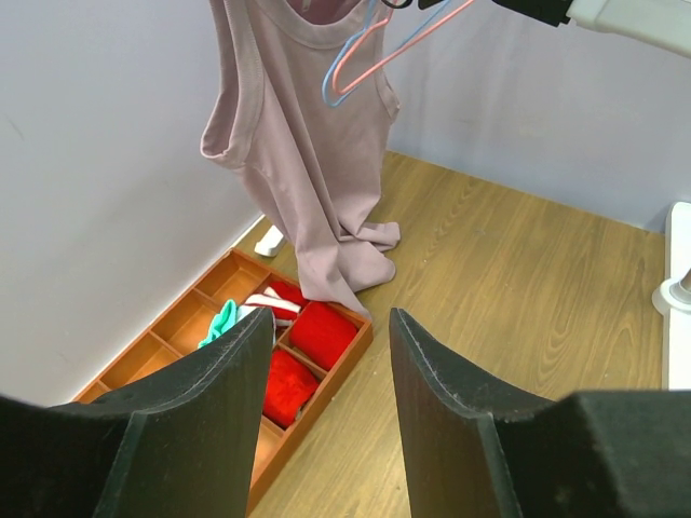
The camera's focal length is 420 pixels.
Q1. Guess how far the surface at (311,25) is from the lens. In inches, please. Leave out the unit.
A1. 15.9

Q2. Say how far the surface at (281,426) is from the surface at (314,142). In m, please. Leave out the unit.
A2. 0.339

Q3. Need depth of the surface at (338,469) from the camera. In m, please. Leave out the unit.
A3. 0.491

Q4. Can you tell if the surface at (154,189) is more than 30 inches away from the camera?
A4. nope

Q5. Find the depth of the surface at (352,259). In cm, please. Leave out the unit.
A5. 65.0

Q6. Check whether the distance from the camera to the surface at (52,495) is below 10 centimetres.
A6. yep

